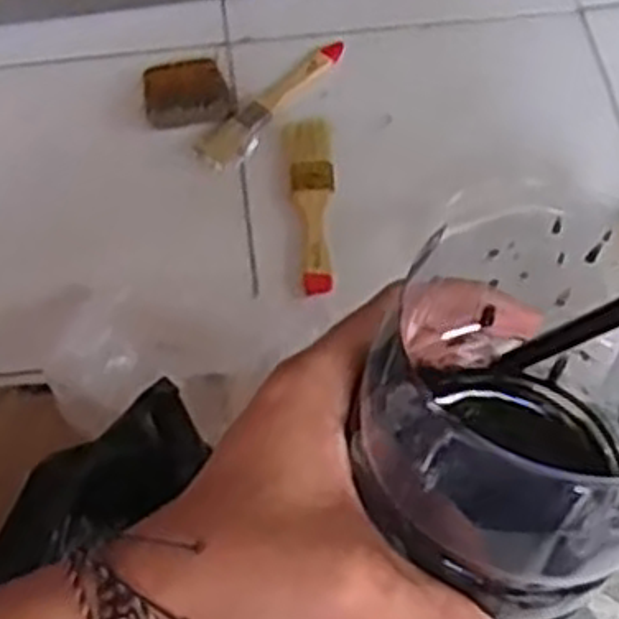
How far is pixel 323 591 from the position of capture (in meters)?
0.255

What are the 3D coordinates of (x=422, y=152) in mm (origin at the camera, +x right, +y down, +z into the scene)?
(85, -120, 809)

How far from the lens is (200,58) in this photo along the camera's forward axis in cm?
85.3

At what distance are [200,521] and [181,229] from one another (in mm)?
524

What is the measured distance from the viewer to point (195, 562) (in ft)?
0.876

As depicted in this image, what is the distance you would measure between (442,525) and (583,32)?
704 mm

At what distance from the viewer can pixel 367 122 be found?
2.699ft

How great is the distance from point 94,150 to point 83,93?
0.059m

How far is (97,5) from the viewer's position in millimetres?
887

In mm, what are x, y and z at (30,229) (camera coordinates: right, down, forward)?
(-210, -60, 769)

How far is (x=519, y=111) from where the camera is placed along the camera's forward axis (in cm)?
83.3

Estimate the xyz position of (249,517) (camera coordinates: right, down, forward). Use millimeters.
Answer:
(-16, 54, 268)

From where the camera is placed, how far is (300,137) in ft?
2.661

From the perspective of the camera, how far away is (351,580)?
0.255 metres

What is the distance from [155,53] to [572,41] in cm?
34.1

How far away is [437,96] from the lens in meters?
0.845
